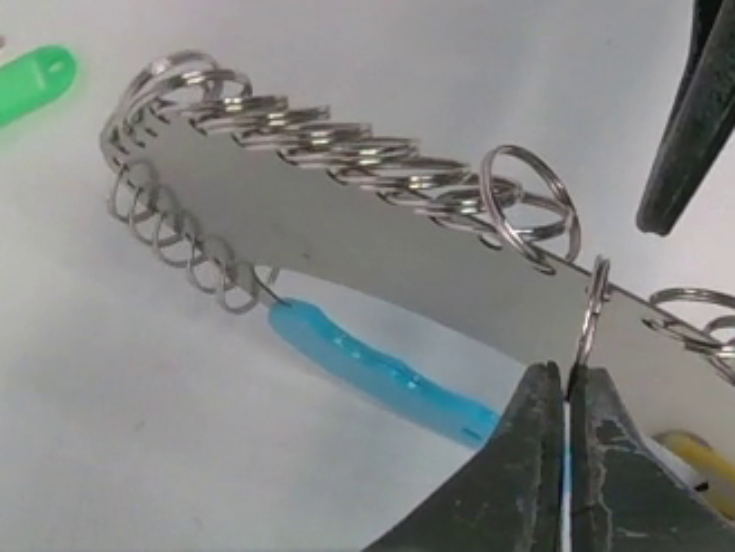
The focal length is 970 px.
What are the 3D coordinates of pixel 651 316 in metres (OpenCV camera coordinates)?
(0.045, 0.006, 0.147)

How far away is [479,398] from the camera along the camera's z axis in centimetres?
25.8

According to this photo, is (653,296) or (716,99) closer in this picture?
(716,99)

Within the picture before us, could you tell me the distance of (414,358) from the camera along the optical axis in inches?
10.57

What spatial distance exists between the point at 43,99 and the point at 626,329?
0.238 meters

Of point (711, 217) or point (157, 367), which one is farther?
point (157, 367)

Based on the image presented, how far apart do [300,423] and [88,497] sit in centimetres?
6.1

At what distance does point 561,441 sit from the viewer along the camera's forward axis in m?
0.113

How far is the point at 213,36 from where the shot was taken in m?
0.326

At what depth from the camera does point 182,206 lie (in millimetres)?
196

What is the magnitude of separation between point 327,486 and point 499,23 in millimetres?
148

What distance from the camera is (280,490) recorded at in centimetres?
27.0

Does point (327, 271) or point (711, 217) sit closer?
point (327, 271)

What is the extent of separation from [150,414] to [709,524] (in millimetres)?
225

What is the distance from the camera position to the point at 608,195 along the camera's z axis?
0.271 metres

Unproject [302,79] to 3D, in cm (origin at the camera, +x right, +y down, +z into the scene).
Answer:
(-1.8, -6.1, 31.2)

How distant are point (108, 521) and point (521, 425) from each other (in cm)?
19.3

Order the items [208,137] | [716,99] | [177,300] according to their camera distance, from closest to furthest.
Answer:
1. [716,99]
2. [208,137]
3. [177,300]

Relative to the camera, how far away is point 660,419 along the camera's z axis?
162mm

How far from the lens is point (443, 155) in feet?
0.962

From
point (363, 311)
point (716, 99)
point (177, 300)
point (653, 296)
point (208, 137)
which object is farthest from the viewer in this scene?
point (177, 300)

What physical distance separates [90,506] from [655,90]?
19.8 centimetres

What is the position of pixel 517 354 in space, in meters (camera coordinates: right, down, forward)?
(0.027, 0.014, 0.169)
